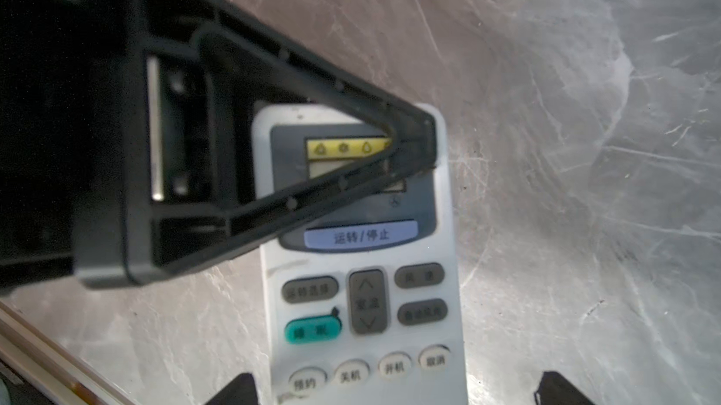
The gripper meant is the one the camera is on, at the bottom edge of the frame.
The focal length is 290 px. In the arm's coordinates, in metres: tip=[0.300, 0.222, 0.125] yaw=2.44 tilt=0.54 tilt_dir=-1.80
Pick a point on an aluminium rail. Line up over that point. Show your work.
Aluminium rail: at (80, 401)
Where the gripper would land: (394, 387)
Gap right in the image ≈ -0.368 m
Gap up in the image ≈ -0.122 m
Image right, in the arm's axes = (cos(yaw), sin(yaw)) = (cos(2.44), sin(2.44)) = (-0.764, 0.645)
Image up, in the arm's axes = (-sin(yaw), cos(yaw)) = (-0.645, -0.764)
Move = gap right × image right + gap up × image up = -0.368 × (-0.764, 0.645) + (-0.122) × (-0.645, -0.764) = (0.360, -0.144) m
Target = tip + move = (0.300, 0.222) + (0.360, -0.144) = (0.660, 0.078) m
Distance to move = √(0.360² + (-0.144)²) = 0.388 m
Lined up to begin with (within 0.02 m)? 0.388 ≥ 0.02, so no
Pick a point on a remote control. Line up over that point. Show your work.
Remote control: at (365, 320)
Where the gripper would land: (394, 387)
Gap right in the image ≈ -0.007 m
Gap up in the image ≈ 0.022 m
Image right, in the arm's axes = (cos(yaw), sin(yaw)) = (cos(2.44), sin(2.44)) = (-0.764, 0.645)
Image up, in the arm's axes = (-sin(yaw), cos(yaw)) = (-0.645, -0.764)
Move = gap right × image right + gap up × image up = -0.007 × (-0.764, 0.645) + 0.022 × (-0.645, -0.764) = (-0.009, -0.021) m
Target = tip + move = (0.300, 0.222) + (-0.009, -0.021) = (0.291, 0.201) m
Distance to move = √((-0.009)² + (-0.021)²) = 0.023 m
Lined up to begin with (within 0.02 m)? 0.023 ≥ 0.02, so no
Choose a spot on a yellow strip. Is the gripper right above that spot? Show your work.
Yellow strip: at (342, 148)
Where the gripper would land: (394, 387)
Gap right in the image ≈ -0.013 m
Gap up in the image ≈ 0.071 m
Image right, in the arm's axes = (cos(yaw), sin(yaw)) = (cos(2.44), sin(2.44)) = (-0.764, 0.645)
Image up, in the arm's axes = (-sin(yaw), cos(yaw)) = (-0.645, -0.764)
Move = gap right × image right + gap up × image up = -0.013 × (-0.764, 0.645) + 0.071 × (-0.645, -0.764) = (-0.036, -0.063) m
Target = tip + move = (0.300, 0.222) + (-0.036, -0.063) = (0.264, 0.159) m
Distance to move = √((-0.036)² + (-0.063)²) = 0.073 m
Lined up (within 0.02 m)? 0.073 ≥ 0.02, so no
